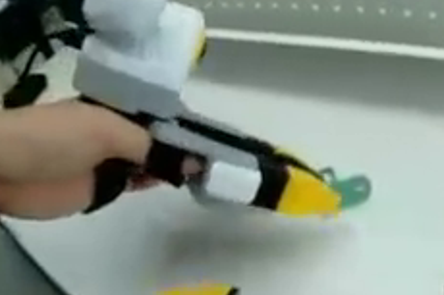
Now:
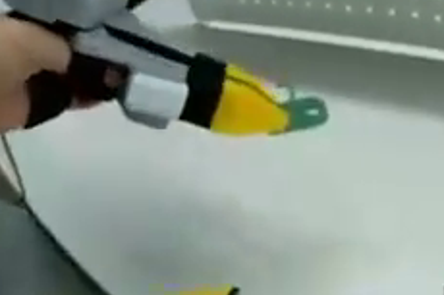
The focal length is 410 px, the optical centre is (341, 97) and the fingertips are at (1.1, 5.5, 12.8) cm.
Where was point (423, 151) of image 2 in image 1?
[396, 147]
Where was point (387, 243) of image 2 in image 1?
[377, 244]
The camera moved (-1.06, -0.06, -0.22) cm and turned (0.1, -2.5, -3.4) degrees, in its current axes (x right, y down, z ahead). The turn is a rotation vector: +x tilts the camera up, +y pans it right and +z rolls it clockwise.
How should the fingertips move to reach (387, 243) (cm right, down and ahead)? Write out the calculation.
In image 1: (377, 244)
Lens distortion: small
Without the rotation = (377, 244) rotated by (-0.1, 2.5, 3.4) degrees = (386, 248)
Disparity in y = 248 − 243 = 5 px, too small to triangulate
Depth by eye ≈ 27.2 cm
Right of the camera ≈ 3.2 cm
Down from the camera ≈ 10.3 cm
From the fingertips = (right, down, depth) − fingertips = (3.2, 10.3, 27.2) − (1.1, 5.5, 12.8) = (2.1, 4.8, 14.4) cm
Between the fingers? no
